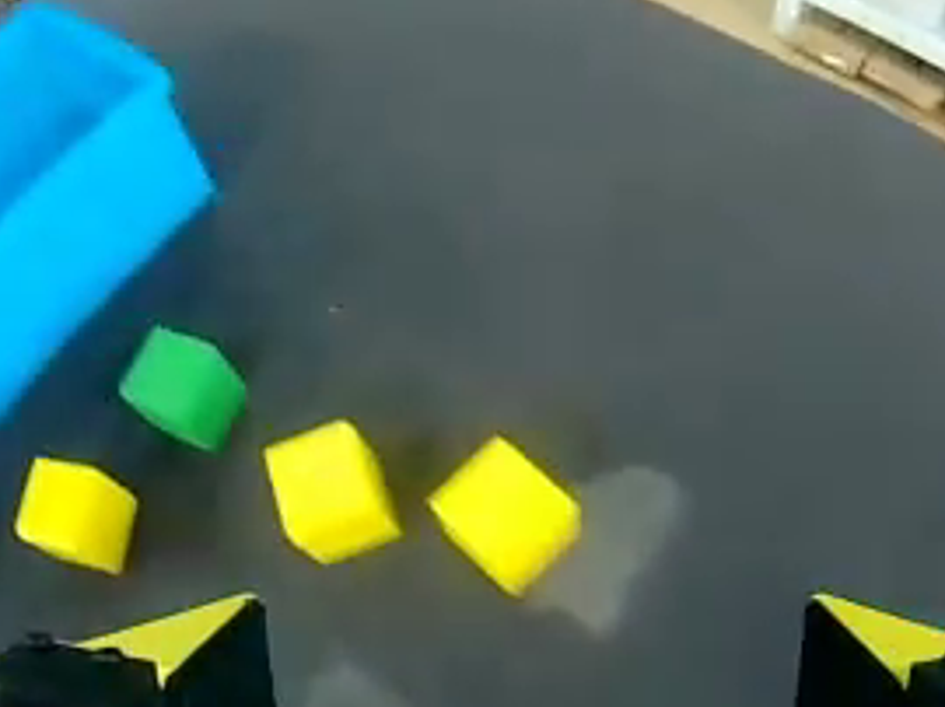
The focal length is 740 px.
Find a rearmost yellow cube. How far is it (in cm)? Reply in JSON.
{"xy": [509, 512], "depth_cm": 20.5}
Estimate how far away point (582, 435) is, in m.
0.247
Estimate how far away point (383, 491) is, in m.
0.228
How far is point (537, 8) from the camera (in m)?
0.362
